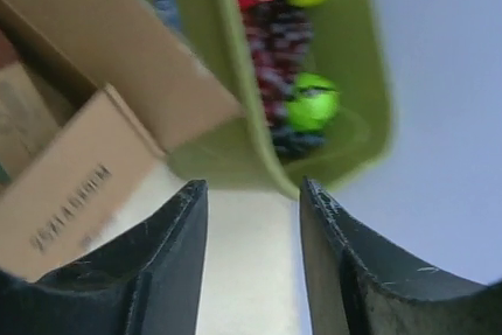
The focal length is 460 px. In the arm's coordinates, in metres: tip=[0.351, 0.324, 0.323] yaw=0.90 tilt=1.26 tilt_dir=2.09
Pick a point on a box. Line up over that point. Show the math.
Box: at (81, 27)
Where the gripper would land: (22, 206)
Gap right in the image: about 0.013 m
Gap up in the image: about 0.109 m
Image right, in the arm's axes = (cos(yaw), sin(yaw)) = (cos(0.90), sin(0.90)) = (0.622, 0.783)
Image up, in the arm's axes = (-sin(yaw), cos(yaw)) = (-0.783, 0.622)
Move = gap right * image right + gap up * image up = 0.013 * (0.622, 0.783) + 0.109 * (-0.783, 0.622) = (-0.077, 0.078) m
Target = tip + move = (0.351, 0.324) + (-0.077, 0.078) = (0.274, 0.402) m
Length of the move = sqrt((-0.077)^2 + 0.078^2) = 0.110 m
Lined up before the move (within 0.02 m)? 0.110 >= 0.02, so no
